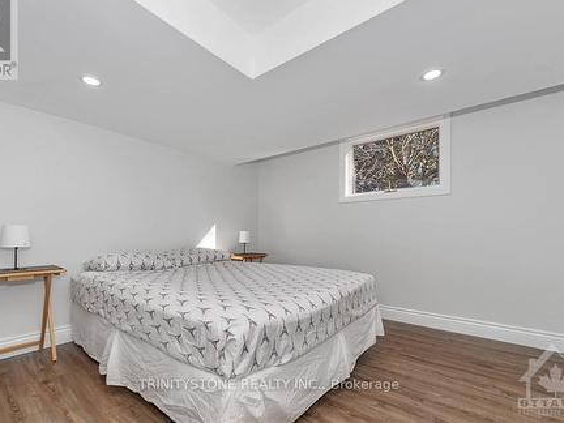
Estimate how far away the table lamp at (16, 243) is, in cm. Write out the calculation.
Opposite edges: (15, 223), (15, 269)
Actual span ≈ 38.0 cm
Apparent span = 269 - 223 = 46 px
Focal length ≈ 280 px
Depth = focal length × actual span / apparent span = 280 × 38.0 / 46 = 231.3 cm
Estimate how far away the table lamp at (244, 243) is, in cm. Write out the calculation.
Opposite edges: (244, 230), (243, 253)
Actual span ≈ 36.9 cm
Apparent span = √((244 - 243)² + (253 - 230)²) = 23 px
Depth = focal length × actual span / apparent span = 280 × 36.9 / 23 = 449.2 cm
